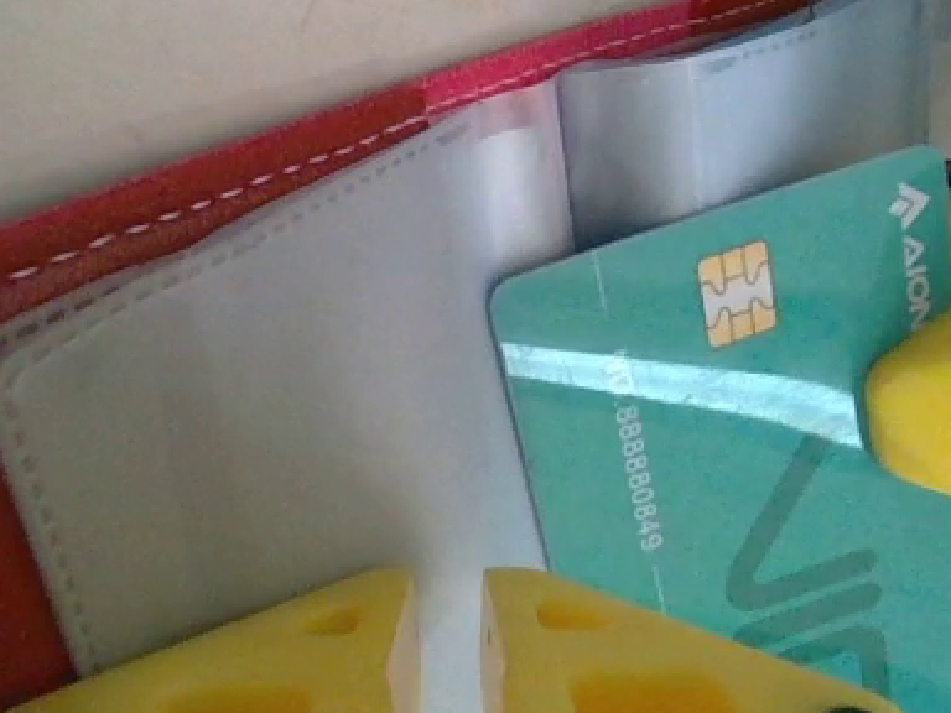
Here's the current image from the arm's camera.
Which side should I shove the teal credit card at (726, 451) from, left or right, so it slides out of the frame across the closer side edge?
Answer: Left.
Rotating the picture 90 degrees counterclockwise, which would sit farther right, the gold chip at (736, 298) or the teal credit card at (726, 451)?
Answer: The teal credit card.
